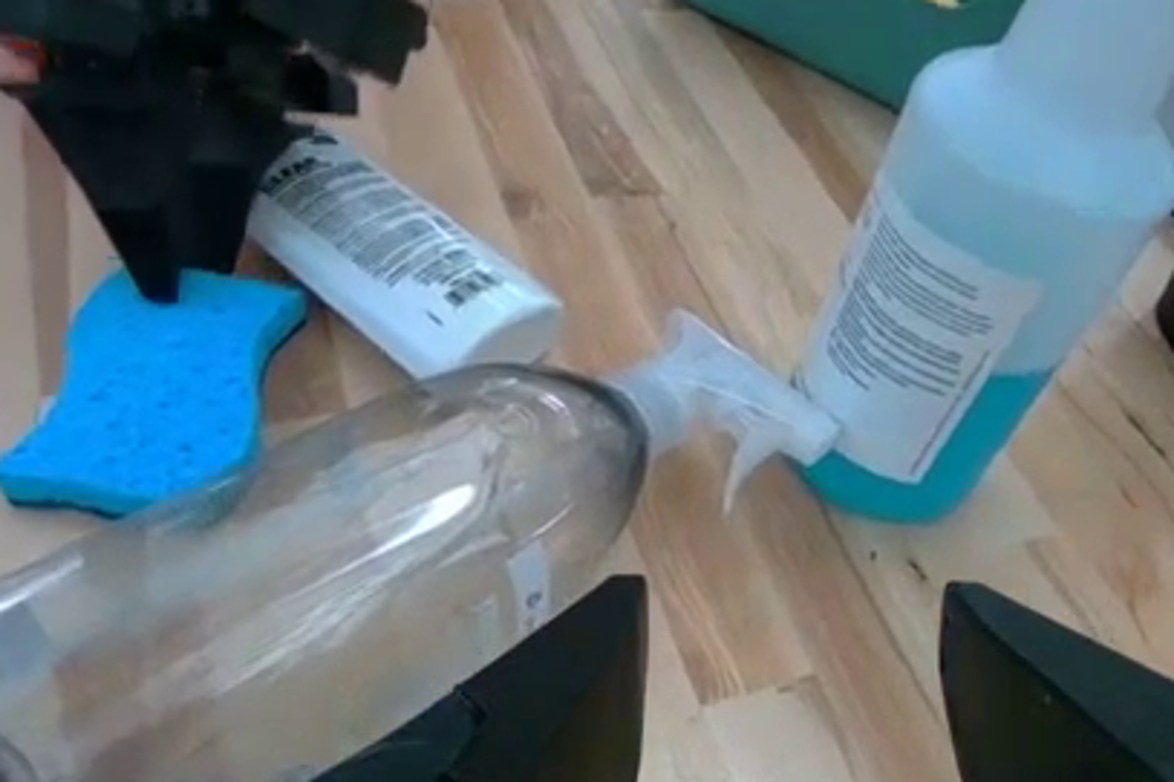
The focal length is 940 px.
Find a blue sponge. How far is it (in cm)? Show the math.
Pixel: (145, 428)
Endpoints: (66, 364), (257, 432)
Size in pixels = √((257 - 66)² + (432 - 364)²) = 203 px
Actual size ≈ 6.9 cm
Depth = focal length · actual size / size in pixels = 940 · 6.9 / 203 = 32.0 cm
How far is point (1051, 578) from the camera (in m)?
0.37
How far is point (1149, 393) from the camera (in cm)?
46.3
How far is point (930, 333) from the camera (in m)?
0.30
